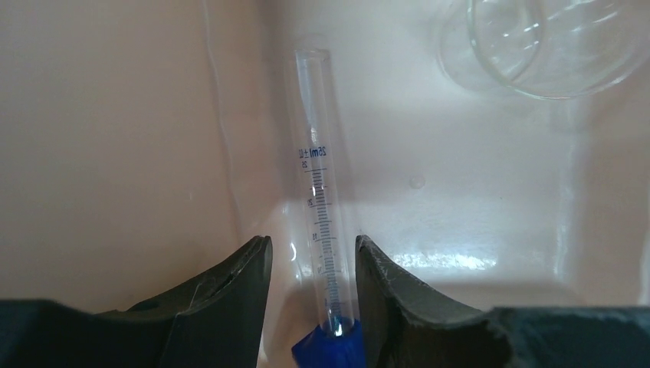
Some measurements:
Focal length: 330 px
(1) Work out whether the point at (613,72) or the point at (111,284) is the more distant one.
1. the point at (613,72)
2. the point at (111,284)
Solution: 1
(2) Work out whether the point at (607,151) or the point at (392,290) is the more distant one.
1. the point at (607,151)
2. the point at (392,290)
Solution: 1
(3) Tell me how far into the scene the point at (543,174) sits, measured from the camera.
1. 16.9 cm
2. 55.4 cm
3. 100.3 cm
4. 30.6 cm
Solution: 1
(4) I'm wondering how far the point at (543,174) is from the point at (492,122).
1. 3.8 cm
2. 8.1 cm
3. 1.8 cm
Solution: 1
